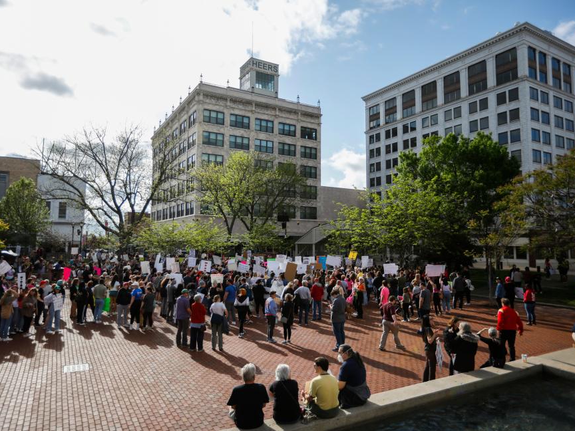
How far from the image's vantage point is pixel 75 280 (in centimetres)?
1560

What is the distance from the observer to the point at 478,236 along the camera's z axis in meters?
30.6

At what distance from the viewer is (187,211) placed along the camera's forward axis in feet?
187

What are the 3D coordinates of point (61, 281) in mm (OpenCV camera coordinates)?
(-9699, 2840, 15993)

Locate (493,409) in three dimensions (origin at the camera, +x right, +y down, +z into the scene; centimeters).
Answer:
(439, 414, 825)

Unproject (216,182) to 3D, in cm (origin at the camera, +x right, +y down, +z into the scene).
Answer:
(-744, -345, 3953)

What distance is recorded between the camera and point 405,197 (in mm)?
28578

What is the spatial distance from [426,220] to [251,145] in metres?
36.8

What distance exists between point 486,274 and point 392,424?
36.7 meters

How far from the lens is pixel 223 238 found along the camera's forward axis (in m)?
36.6

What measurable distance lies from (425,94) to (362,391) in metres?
68.6

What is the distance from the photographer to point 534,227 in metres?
24.8

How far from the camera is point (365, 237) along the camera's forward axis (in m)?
28.6

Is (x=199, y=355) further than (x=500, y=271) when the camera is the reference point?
No

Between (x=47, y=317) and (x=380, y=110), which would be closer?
(x=47, y=317)

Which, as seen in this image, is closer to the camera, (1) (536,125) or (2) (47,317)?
(2) (47,317)

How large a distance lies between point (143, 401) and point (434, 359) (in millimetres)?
6572

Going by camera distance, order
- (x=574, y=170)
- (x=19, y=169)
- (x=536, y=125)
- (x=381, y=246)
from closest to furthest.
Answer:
(x=574, y=170) → (x=381, y=246) → (x=536, y=125) → (x=19, y=169)

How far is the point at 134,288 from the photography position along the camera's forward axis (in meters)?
14.8

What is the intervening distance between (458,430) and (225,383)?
16.7 ft

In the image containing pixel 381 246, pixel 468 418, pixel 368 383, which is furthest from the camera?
pixel 381 246

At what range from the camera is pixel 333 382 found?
6.65 metres

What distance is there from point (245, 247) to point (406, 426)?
33712mm
